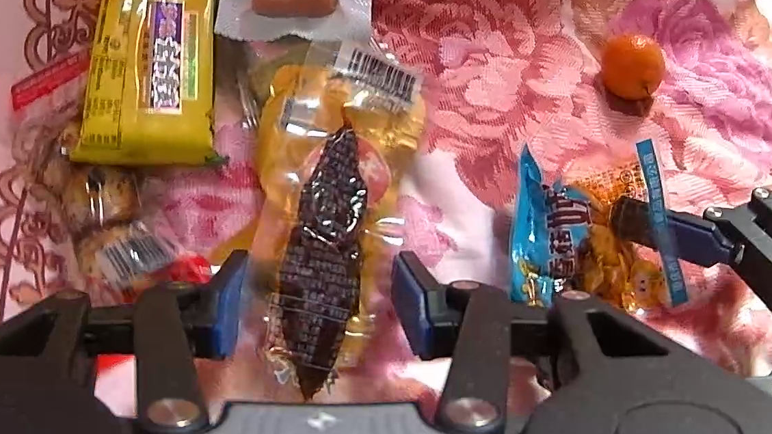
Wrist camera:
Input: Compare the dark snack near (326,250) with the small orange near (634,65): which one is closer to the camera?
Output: dark snack
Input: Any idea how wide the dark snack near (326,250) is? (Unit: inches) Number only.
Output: 0.9
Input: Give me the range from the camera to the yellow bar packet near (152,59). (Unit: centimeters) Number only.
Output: 19.2
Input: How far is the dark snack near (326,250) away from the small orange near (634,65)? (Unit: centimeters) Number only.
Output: 19.0
